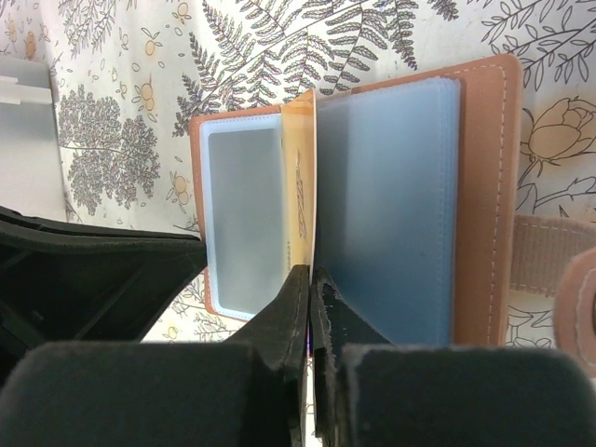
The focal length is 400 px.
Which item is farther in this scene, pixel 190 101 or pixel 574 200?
pixel 190 101

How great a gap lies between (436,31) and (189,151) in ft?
0.455

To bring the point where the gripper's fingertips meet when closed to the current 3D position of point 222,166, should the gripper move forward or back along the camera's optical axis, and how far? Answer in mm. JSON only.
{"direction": "forward", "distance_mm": 40}

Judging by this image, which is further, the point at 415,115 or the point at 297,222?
the point at 297,222

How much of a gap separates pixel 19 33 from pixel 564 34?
0.392 m

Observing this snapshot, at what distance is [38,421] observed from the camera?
0.030m

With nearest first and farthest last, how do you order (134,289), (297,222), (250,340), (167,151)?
(250,340), (297,222), (134,289), (167,151)

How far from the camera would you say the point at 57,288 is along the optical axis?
160mm

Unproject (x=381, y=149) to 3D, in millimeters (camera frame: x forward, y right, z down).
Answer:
(126, 26, -23)

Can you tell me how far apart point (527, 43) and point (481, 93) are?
1.11 inches

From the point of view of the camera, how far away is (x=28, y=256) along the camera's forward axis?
15.1 centimetres

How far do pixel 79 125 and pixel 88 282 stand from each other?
170mm

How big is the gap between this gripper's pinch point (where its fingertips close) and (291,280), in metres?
0.025

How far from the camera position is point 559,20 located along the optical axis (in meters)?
0.112

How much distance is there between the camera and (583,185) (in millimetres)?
113

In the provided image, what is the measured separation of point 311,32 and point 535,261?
0.120 m

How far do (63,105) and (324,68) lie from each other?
0.234 m

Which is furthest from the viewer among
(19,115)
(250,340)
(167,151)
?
(19,115)

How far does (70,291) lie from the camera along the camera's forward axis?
164 mm

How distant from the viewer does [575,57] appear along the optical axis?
0.110 meters

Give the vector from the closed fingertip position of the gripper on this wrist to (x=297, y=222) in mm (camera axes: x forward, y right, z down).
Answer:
(1, -5, -21)

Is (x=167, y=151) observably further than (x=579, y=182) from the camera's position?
Yes

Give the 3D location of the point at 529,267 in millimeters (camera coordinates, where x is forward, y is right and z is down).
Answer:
(117, 69, 13)

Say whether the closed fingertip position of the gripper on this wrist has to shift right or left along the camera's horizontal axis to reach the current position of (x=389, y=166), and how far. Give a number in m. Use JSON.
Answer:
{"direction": "right", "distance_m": 0.023}

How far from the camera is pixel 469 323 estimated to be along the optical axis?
11.6 centimetres

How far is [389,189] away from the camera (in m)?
0.126

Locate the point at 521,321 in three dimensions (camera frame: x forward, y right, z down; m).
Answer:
(0.127, 0.073, 0.032)
